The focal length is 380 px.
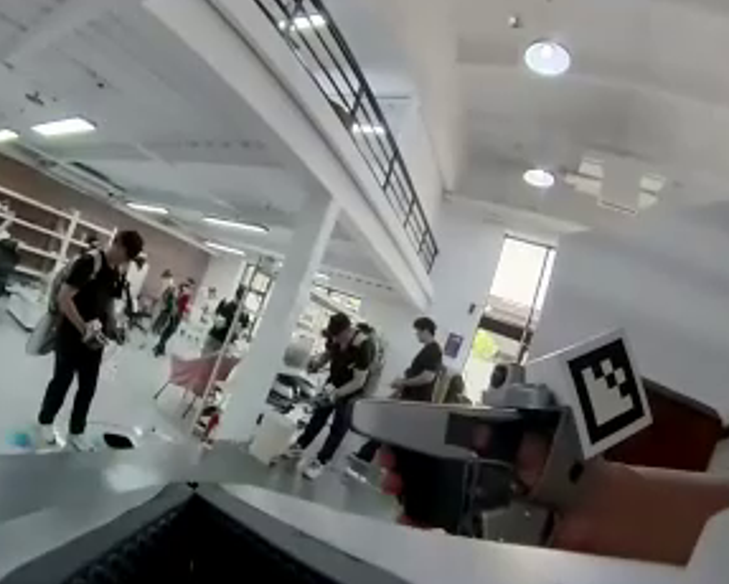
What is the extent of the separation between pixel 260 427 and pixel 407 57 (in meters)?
4.82

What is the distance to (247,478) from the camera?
2599 mm

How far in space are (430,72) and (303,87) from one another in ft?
12.43

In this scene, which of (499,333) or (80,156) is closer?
(80,156)

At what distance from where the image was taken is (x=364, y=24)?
4423 mm

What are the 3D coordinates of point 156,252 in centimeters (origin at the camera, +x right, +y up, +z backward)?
(-342.2, 70.0, -579.6)

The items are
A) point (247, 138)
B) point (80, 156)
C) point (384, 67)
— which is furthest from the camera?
point (384, 67)

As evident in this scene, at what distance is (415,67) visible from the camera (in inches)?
201.41

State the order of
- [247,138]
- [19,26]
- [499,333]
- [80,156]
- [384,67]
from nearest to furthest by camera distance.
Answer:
[19,26] → [247,138] → [80,156] → [384,67] → [499,333]

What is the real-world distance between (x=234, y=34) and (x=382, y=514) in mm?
3694

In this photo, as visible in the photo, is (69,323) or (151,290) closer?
(69,323)

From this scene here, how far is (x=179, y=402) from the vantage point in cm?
427.8

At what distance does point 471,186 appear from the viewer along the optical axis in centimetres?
833.7

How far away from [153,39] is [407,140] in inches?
185.50

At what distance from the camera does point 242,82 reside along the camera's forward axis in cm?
209.6

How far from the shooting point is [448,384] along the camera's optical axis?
724.5 cm

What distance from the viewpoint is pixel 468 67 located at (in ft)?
19.56

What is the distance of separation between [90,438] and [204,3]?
315.2 centimetres

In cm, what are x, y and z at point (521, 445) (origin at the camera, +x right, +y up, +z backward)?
(10.6, -9.5, -25.6)

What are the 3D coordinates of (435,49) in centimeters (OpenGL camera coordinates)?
(124.7, 340.3, -539.8)

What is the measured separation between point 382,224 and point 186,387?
2982 millimetres

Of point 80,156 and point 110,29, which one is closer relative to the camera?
point 110,29

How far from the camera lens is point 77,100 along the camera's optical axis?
2.87 m
